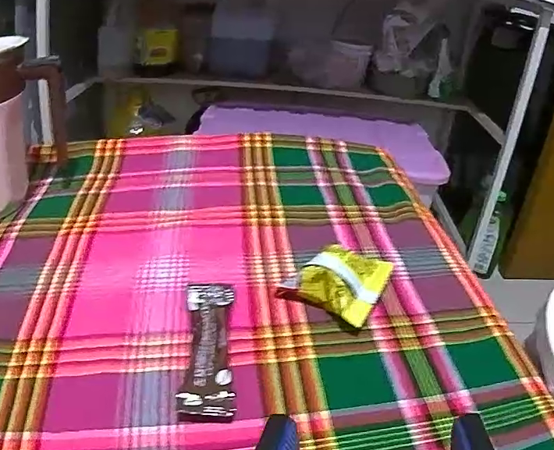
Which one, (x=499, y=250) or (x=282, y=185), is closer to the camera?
(x=282, y=185)

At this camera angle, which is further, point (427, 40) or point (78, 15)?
point (427, 40)

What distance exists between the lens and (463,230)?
3.990 feet

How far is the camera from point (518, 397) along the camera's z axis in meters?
0.221

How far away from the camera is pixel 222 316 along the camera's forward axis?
26.0cm

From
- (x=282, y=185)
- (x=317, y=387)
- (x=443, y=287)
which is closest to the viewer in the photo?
(x=317, y=387)

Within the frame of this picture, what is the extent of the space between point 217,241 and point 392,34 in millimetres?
904

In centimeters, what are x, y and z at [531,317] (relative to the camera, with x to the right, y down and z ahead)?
(62.6, 22.0, 105.1)

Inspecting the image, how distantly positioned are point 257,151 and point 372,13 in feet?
3.153

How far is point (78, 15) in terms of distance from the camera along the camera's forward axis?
101.9 centimetres

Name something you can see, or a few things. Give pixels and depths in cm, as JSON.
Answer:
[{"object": "brown snack-bar wrapper", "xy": [207, 353], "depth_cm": 23.3}, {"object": "crumpled yellow wrapper", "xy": [340, 285], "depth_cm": 26.4}, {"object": "pink-and-green plaid tablecloth", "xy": [16, 380], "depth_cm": 22.0}]

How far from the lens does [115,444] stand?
194 mm

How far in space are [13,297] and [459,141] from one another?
1261mm

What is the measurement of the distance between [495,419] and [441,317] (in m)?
0.080

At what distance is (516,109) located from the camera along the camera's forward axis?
90.2 centimetres

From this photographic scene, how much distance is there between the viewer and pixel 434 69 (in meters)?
1.146

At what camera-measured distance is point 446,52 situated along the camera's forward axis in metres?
1.108

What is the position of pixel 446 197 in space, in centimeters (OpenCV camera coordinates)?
(50.1, -8.9, 137.2)
